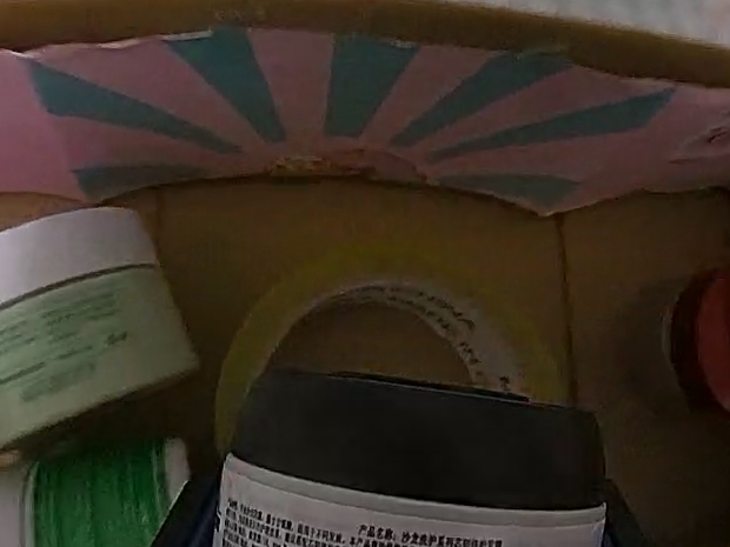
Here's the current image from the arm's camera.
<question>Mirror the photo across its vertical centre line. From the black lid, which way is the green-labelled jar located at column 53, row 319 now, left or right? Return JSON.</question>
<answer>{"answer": "right"}</answer>
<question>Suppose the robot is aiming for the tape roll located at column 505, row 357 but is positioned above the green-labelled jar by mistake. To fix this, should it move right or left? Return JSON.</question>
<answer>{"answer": "right"}</answer>
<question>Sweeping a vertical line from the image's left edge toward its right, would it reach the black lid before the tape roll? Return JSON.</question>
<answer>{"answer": "yes"}</answer>
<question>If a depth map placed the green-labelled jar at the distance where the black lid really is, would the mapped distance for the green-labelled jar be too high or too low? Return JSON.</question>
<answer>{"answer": "too low"}</answer>
